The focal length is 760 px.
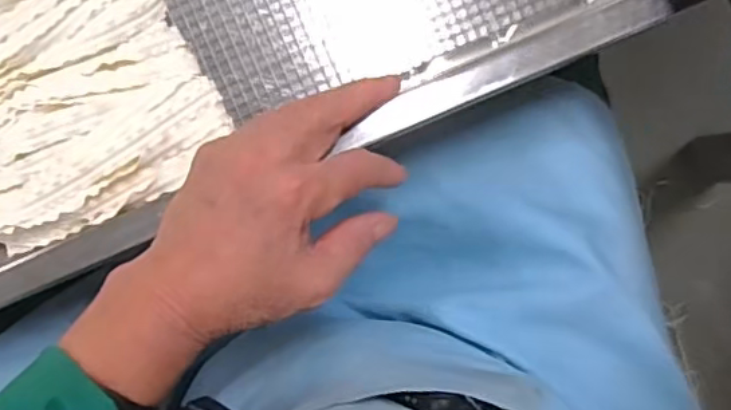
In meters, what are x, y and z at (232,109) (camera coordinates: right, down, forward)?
(-0.073, -0.051, 0.408)

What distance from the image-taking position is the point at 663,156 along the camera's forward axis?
1105mm

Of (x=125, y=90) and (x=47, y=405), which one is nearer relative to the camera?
(x=47, y=405)

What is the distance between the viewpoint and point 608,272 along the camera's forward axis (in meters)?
0.434

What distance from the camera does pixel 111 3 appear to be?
1.269 ft

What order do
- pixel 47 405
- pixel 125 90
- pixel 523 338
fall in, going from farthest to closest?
pixel 523 338, pixel 125 90, pixel 47 405

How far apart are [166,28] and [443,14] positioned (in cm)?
14.8

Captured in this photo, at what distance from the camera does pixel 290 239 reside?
1.131ft

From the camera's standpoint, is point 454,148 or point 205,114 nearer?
point 205,114

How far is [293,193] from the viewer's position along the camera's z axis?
0.340 m

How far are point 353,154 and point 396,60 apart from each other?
3.13 inches

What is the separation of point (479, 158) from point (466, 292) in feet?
0.267

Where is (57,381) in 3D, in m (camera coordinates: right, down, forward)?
(-0.133, 0.076, 0.311)

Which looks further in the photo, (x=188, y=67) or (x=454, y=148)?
(x=454, y=148)

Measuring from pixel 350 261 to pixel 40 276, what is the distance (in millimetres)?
168

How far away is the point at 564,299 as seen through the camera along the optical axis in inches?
16.95

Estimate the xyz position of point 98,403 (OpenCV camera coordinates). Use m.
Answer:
(-0.114, 0.085, 0.311)

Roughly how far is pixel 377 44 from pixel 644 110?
0.766 meters

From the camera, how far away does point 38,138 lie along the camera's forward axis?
1.250 ft

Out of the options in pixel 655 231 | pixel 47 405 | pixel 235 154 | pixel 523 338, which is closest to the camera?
pixel 47 405

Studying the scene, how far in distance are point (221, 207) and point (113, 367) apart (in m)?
0.088

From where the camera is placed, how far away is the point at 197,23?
0.407m

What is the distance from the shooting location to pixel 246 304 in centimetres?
34.6
